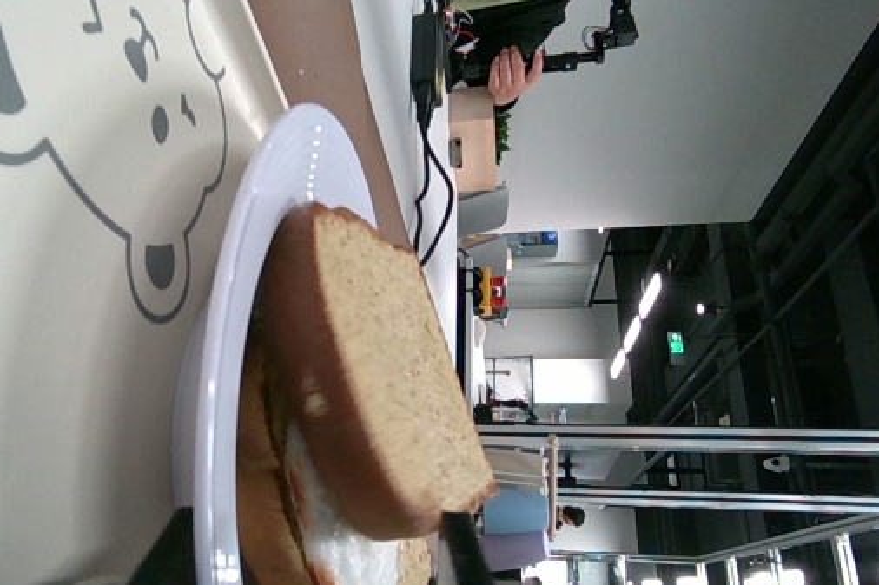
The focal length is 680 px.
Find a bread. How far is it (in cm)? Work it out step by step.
Position in the image: (355, 342)
Endpoints: (307, 205), (421, 533)
Span in the image = √((421 − 307)² + (533 − 205)²) = 347 px
Real span ≈ 9.9 cm
Depth = focal length × real span / span in the image = 680 × 9.9 / 347 = 19.4 cm
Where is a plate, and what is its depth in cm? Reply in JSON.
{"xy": [304, 160], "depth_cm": 20.9}
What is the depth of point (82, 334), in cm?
15.1
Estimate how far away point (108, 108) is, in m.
0.164
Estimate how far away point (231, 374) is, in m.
0.149
